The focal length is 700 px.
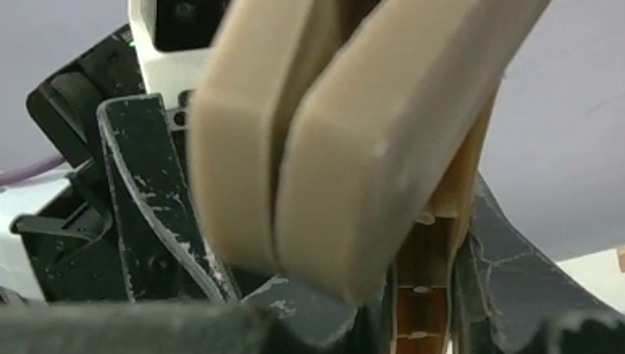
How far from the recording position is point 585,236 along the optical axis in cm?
81.8

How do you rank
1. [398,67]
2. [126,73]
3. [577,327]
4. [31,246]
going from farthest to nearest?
1. [31,246]
2. [126,73]
3. [398,67]
4. [577,327]

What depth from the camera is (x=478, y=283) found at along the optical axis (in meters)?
0.09

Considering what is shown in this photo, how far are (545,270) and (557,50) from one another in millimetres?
673

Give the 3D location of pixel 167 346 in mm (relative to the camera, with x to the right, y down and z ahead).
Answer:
(-7, 8, 36)

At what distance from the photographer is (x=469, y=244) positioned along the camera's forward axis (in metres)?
0.10

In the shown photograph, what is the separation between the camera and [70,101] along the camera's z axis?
0.35 metres

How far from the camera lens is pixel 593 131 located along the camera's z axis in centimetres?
74.6

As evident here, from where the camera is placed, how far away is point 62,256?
1.303 feet

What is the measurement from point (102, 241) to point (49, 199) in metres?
0.06

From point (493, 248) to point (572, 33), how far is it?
2.176ft

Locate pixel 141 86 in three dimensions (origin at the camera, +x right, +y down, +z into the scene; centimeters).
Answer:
(-7.7, -4.3, 33.8)

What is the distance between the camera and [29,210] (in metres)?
0.41

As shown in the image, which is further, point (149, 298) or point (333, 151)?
point (149, 298)

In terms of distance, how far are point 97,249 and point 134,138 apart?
143 millimetres

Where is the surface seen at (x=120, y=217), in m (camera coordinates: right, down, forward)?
(-0.065, 0.013, 0.260)

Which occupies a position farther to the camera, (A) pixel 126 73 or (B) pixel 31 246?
(B) pixel 31 246

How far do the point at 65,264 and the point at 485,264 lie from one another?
0.34 meters

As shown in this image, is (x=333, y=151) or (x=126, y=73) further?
(x=126, y=73)

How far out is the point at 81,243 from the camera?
38.8 centimetres

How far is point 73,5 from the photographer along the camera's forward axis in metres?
0.71

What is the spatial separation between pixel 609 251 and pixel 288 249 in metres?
0.76

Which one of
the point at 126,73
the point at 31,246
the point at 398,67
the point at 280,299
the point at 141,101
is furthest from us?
the point at 31,246
